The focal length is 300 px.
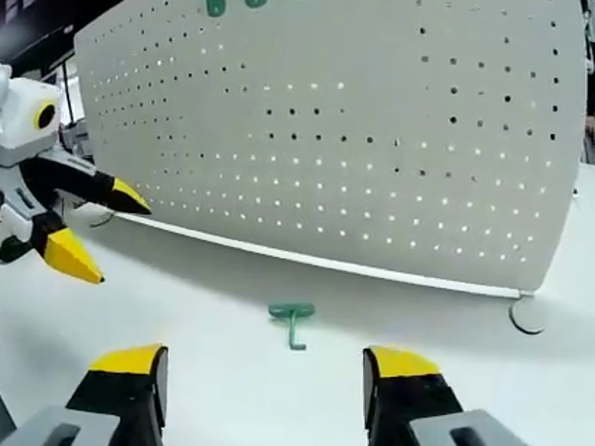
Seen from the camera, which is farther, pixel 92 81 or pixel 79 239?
pixel 79 239

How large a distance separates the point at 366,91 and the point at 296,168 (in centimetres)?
11.2

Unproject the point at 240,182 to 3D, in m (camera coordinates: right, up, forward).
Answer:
(-0.067, 0.048, 0.351)

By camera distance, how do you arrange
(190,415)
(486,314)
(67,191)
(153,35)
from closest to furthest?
1. (190,415)
2. (67,191)
3. (486,314)
4. (153,35)

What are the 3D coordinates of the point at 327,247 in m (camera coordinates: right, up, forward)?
(0.035, -0.029, 0.346)

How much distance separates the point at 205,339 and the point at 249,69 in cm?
27.4

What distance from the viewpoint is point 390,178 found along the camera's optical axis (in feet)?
0.911

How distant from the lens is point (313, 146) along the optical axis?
29.5cm

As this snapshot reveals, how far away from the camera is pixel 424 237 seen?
11.42 inches

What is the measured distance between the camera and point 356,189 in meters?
0.298

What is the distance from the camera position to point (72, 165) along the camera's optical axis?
22.2 cm

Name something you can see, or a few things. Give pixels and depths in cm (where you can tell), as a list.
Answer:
- white table (582, 428)
- pegboard (385, 103): 24.7 cm
- loose green hook (291, 318): 27.2 cm

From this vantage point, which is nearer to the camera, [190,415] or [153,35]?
[190,415]

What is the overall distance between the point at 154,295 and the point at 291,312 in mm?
163

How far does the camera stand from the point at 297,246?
362 mm

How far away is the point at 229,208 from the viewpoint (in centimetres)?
37.8

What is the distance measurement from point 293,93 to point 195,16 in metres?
0.153

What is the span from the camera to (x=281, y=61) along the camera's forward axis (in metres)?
0.263
